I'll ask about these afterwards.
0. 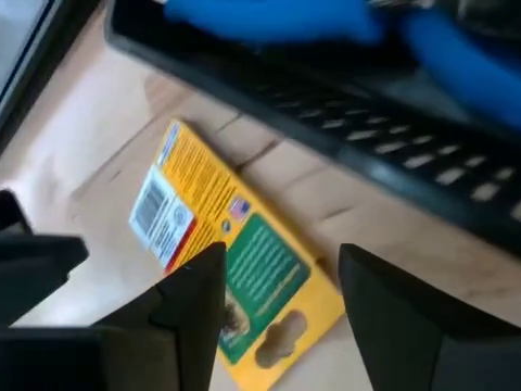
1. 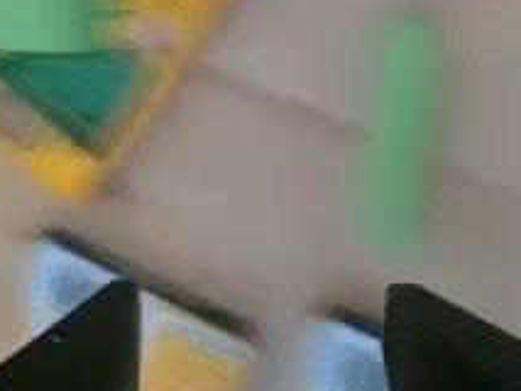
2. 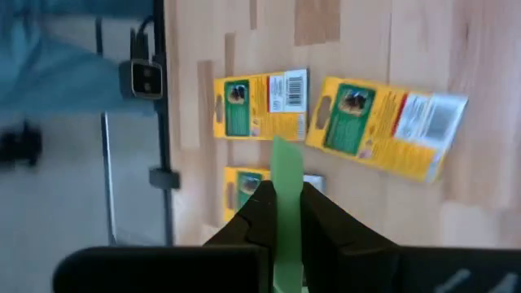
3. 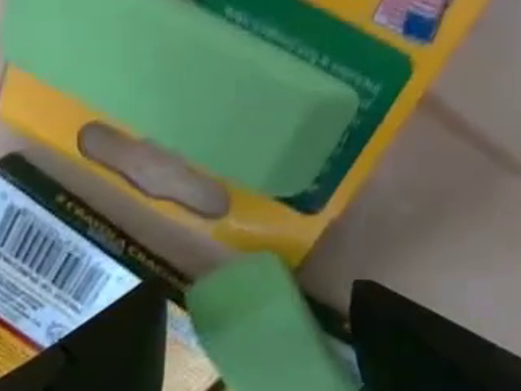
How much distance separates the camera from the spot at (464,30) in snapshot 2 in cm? 20.5 centimetres
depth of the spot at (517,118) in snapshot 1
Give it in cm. 19.4 centimetres
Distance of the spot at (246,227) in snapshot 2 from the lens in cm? 6.7 centimetres
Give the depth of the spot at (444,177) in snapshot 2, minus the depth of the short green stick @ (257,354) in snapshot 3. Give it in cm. 11.7 centimetres
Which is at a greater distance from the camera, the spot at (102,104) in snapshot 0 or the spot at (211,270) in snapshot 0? the spot at (102,104) in snapshot 0
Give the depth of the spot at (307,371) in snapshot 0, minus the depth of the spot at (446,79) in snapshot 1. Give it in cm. -5.2 centimetres
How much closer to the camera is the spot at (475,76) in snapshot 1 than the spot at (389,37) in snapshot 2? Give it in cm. 3.6 centimetres
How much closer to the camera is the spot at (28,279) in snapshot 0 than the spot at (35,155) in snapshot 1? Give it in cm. 8.5 centimetres
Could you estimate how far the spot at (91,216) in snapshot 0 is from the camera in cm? 24.7 centimetres
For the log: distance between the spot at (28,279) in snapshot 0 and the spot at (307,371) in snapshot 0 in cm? 11.9 centimetres
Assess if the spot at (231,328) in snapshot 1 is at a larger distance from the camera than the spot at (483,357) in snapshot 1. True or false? true
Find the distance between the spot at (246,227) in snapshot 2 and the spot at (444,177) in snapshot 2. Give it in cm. 22.1 centimetres
